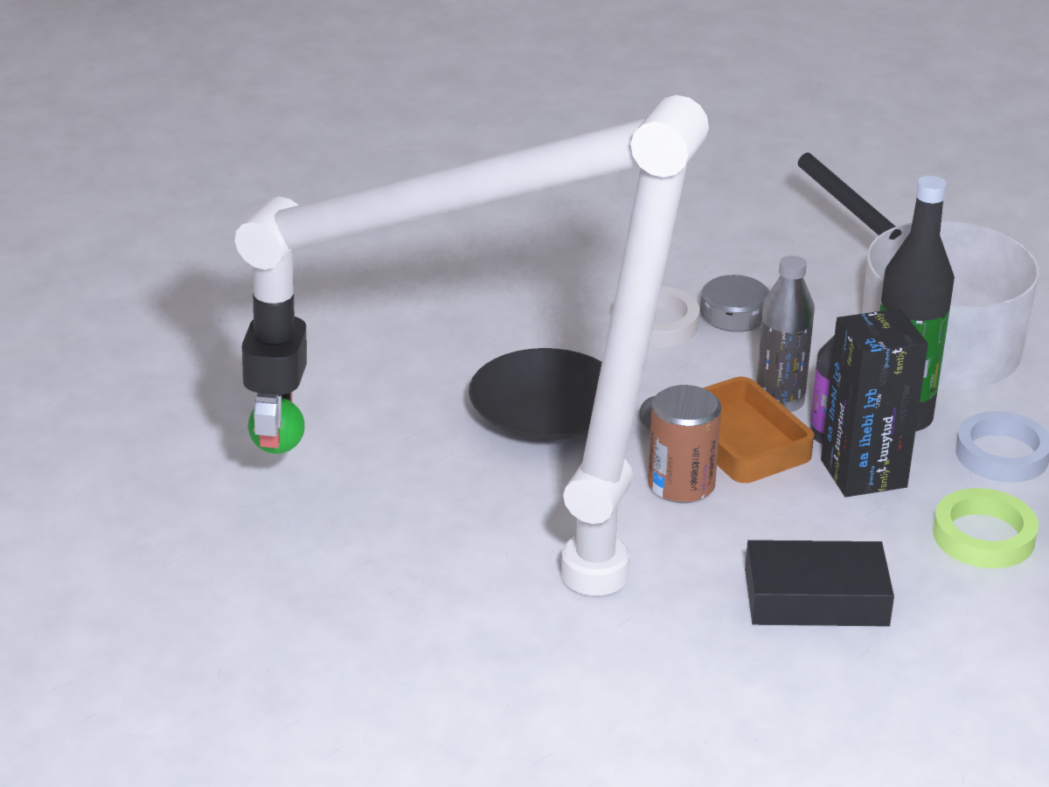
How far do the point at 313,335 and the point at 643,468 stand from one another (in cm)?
47.0

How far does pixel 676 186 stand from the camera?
1.819m

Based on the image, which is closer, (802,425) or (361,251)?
(802,425)

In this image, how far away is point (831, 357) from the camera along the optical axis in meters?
2.257

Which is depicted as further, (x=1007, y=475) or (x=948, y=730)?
(x=1007, y=475)

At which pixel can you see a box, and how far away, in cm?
(873, 401), 216.6 cm

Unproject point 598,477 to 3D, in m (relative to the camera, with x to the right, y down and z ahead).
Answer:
(0.073, 0.083, 2.019)

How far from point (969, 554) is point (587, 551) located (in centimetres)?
40.2

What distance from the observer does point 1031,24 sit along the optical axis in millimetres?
3257

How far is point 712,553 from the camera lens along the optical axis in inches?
84.65

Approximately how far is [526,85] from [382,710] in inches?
53.24

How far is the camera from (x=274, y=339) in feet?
6.881

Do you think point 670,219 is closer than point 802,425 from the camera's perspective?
Yes

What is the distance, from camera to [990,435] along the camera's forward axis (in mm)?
2331

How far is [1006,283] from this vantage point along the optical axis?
249.6 centimetres

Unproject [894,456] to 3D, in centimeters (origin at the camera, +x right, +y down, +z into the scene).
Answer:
(39.9, 6.7, 221.7)

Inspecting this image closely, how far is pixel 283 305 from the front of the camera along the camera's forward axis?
2.078 meters

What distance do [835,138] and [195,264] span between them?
93.7cm
